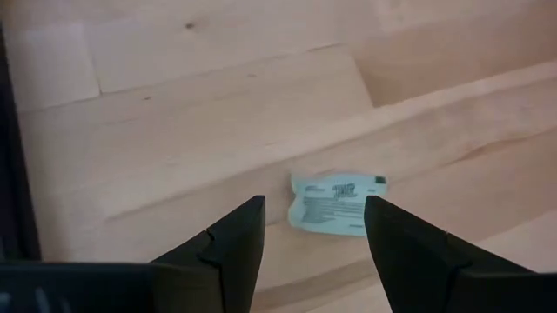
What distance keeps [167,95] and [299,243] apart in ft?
0.36

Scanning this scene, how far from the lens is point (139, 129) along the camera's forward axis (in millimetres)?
150

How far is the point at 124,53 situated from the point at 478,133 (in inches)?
8.82

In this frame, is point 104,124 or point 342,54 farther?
point 342,54

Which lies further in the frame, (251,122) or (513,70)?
(513,70)

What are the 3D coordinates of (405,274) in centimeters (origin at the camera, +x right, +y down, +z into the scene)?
(3.2, 3.0, 7.2)

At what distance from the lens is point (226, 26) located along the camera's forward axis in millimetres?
172

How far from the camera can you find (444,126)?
0.591 feet

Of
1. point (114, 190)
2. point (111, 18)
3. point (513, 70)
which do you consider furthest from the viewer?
point (513, 70)

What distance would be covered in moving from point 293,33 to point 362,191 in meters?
0.11

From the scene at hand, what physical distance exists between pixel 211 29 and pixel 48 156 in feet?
0.37

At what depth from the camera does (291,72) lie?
0.17 metres

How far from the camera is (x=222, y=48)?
16.9cm

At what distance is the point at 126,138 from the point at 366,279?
0.15 m

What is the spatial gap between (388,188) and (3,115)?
20.6 cm

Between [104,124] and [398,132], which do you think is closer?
[104,124]

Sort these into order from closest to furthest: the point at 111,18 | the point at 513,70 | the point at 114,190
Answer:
the point at 114,190 < the point at 111,18 < the point at 513,70

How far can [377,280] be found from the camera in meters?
0.15

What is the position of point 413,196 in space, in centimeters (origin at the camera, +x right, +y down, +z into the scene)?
(7.9, 2.2, 16.6)

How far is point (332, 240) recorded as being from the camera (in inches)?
6.02

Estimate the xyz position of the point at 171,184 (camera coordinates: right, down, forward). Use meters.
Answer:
(-0.057, 0.013, 0.147)

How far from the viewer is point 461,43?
0.649 ft

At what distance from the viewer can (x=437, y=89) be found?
186 mm
